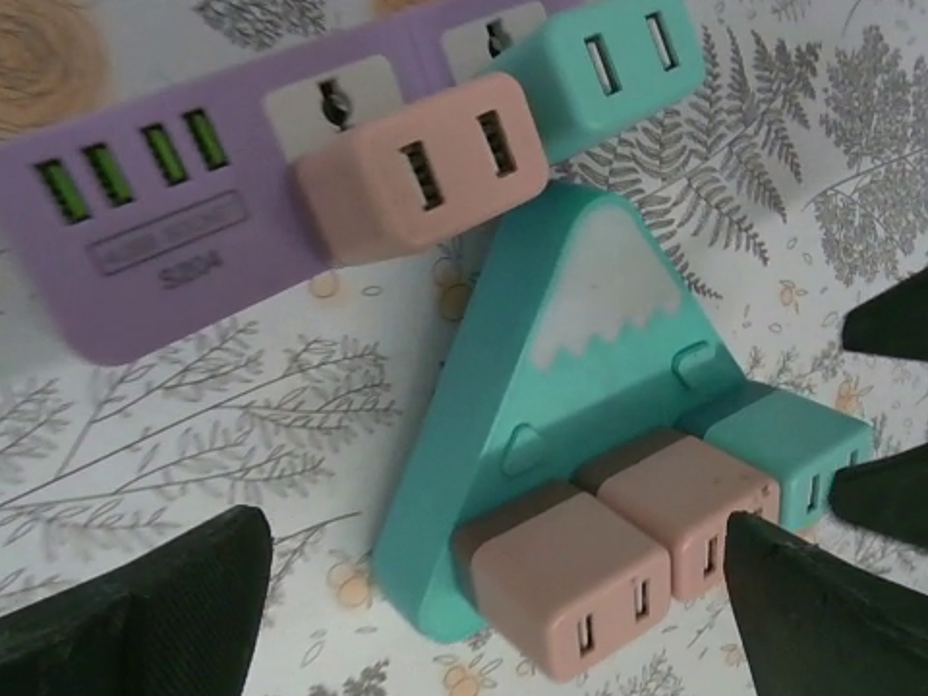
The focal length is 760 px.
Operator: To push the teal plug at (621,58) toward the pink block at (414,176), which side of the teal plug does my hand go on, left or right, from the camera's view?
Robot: Right.
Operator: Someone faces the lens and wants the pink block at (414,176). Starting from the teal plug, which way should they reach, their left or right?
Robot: Right.
